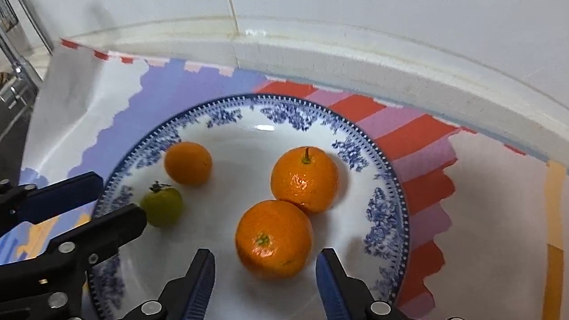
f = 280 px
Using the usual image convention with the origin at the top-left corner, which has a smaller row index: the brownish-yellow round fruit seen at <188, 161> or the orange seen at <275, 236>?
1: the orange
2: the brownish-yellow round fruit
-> 2
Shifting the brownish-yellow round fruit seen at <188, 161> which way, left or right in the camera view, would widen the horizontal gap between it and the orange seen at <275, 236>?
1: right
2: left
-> 2
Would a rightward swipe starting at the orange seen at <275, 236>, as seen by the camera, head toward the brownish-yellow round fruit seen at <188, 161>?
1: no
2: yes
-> 1
